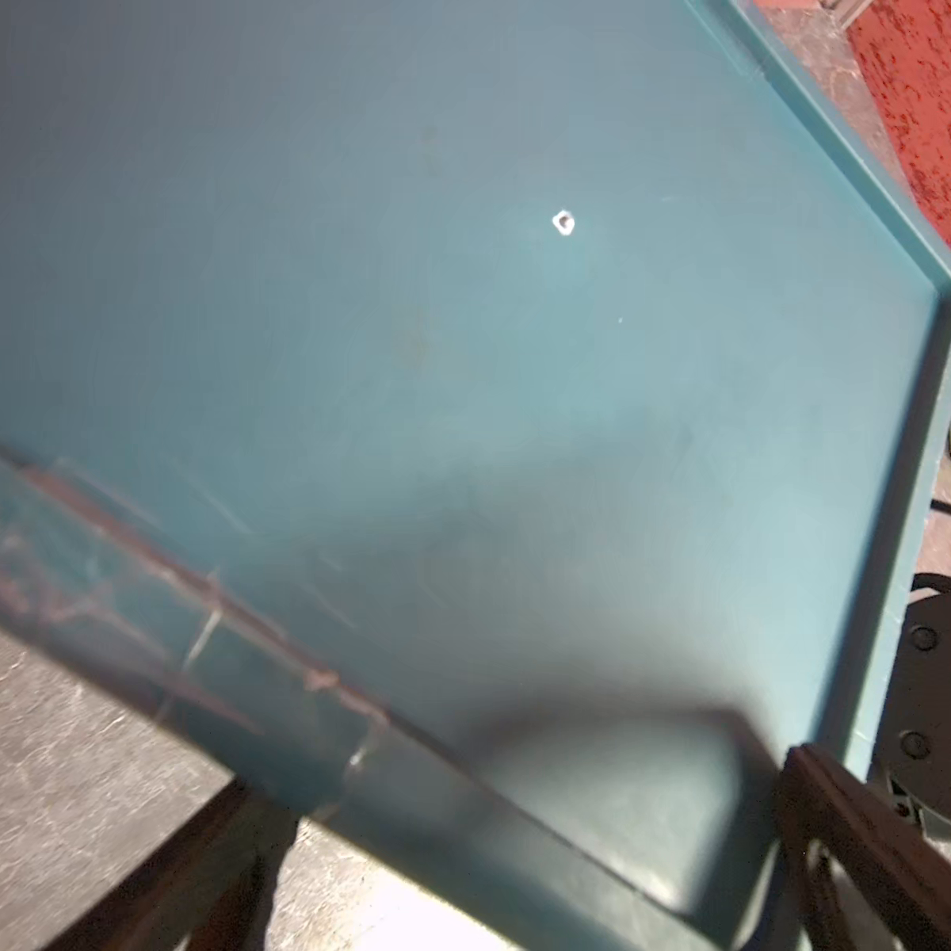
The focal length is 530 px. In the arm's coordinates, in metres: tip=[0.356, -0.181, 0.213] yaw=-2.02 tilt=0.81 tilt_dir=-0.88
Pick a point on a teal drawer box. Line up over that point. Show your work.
Teal drawer box: pixel (442, 330)
Going straight down, the gripper lands at: (539, 773)
Gap right in the image: about -0.024 m
Gap up in the image: about 0.070 m
Image right, in the arm's axes = (cos(yaw), sin(yaw)) = (cos(-2.02), sin(-2.02)) = (-0.434, -0.901)
Image up, in the arm's axes = (-sin(yaw), cos(yaw)) = (0.901, -0.434)
Move = gap right * image right + gap up * image up = -0.024 * (-0.434, -0.901) + 0.070 * (0.901, -0.434) = (0.073, -0.009) m
Target = tip + move = (0.356, -0.181) + (0.073, -0.009) = (0.429, -0.190) m
Distance to move = sqrt(0.073^2 + (-0.009)^2) = 0.074 m
Already lined up (within 0.02 m)? 0.074 >= 0.02, so no
